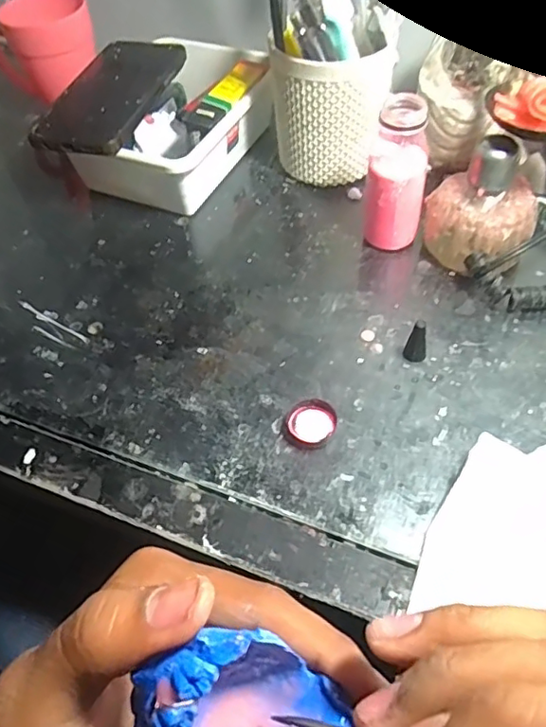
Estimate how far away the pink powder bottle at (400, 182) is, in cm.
41.3
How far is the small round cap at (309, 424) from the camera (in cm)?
34.9
